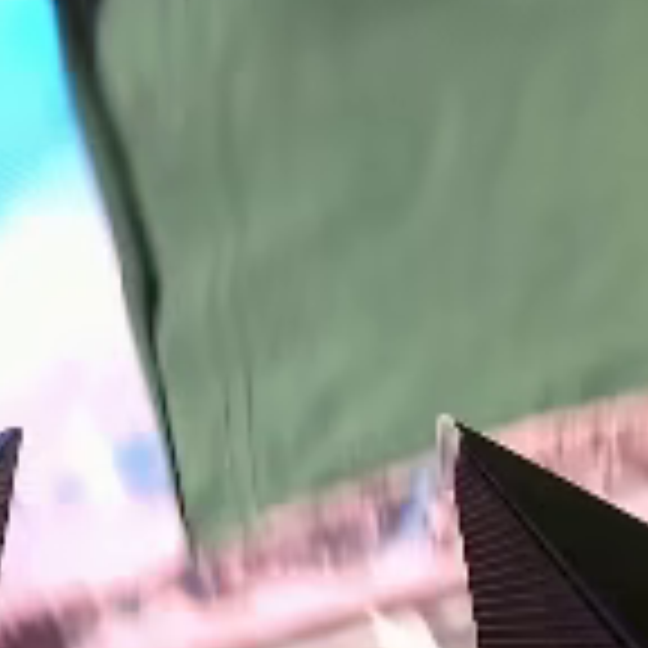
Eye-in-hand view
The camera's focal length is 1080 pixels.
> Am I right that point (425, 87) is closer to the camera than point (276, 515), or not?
Yep.
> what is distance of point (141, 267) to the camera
Around 25.5 centimeters.
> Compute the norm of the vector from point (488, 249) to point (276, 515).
Around 10.3 centimeters.
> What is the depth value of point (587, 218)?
Around 30.4 centimeters.
